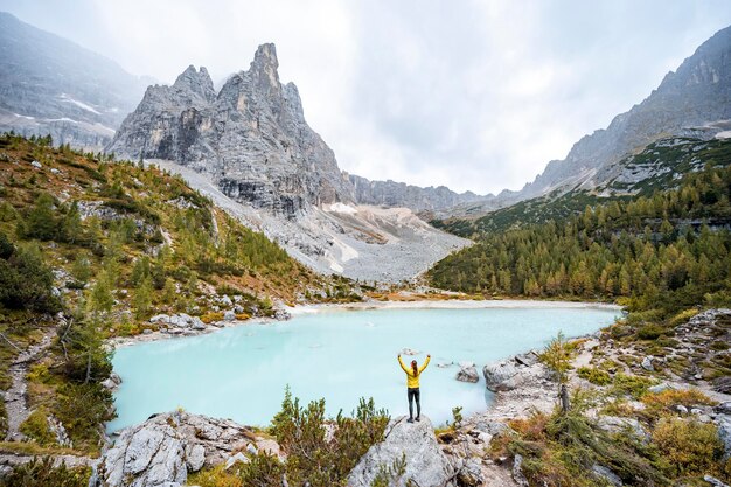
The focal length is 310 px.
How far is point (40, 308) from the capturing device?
2002 cm

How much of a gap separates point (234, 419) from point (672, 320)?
26910mm

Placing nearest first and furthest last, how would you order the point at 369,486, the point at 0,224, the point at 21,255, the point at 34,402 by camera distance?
1. the point at 369,486
2. the point at 34,402
3. the point at 21,255
4. the point at 0,224

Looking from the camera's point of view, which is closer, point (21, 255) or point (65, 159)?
point (21, 255)

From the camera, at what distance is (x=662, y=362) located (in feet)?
53.0

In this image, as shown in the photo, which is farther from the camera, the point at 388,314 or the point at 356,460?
the point at 388,314

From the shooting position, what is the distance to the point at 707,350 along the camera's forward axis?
16.1m

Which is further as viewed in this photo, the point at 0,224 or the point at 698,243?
the point at 698,243

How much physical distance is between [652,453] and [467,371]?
41.9 ft

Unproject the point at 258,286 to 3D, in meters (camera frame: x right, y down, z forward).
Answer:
(-17.93, 7.25, 52.47)

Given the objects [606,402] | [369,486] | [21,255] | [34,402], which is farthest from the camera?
[21,255]

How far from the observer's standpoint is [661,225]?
2830 inches

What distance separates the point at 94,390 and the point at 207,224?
187ft

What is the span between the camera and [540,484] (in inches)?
281

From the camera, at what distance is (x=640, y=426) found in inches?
346

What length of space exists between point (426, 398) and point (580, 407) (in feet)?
31.9

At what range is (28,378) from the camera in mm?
13453

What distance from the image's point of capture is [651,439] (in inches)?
314

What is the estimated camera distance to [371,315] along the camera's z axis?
49.7 meters

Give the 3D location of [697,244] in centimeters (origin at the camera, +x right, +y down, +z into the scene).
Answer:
(6065, 21, 5709)

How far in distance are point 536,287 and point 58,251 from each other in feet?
268

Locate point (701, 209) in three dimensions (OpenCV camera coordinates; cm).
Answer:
(7494, -756, 6981)

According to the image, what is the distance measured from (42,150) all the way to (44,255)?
128 ft
